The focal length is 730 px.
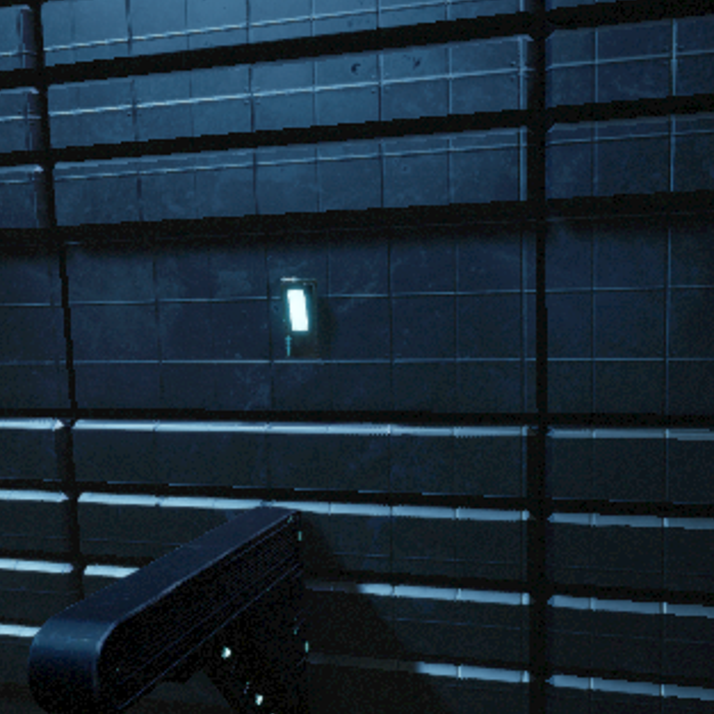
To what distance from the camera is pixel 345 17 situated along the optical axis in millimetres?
8172

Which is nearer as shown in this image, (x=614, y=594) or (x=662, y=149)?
(x=662, y=149)

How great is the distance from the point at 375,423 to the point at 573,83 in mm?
4229

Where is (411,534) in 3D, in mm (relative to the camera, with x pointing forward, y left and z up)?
(8221, -650, -2048)

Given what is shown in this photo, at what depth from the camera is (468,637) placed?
317 inches

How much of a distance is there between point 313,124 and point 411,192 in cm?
136

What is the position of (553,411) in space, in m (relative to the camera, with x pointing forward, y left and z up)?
(7.83, -2.18, -0.61)

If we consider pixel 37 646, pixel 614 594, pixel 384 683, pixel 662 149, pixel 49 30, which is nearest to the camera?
pixel 37 646

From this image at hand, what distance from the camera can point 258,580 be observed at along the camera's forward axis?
7624mm

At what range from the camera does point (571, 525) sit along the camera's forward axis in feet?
25.0

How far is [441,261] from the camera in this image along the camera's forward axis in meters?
8.17

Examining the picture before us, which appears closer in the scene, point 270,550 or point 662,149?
point 662,149

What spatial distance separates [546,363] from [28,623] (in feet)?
25.6

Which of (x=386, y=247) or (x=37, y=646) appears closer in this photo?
(x=37, y=646)

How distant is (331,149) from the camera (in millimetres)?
8303

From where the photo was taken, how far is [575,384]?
7.75m

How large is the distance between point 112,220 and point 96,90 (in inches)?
59.4

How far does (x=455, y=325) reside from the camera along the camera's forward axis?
26.8ft

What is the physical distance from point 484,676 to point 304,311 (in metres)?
4.69

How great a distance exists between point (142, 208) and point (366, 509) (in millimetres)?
4440

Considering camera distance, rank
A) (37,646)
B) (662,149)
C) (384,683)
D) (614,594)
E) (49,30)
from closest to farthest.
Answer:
(37,646) → (662,149) → (614,594) → (384,683) → (49,30)

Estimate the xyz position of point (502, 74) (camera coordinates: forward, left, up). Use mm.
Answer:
(7648, -1545, 2914)

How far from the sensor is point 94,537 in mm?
9617
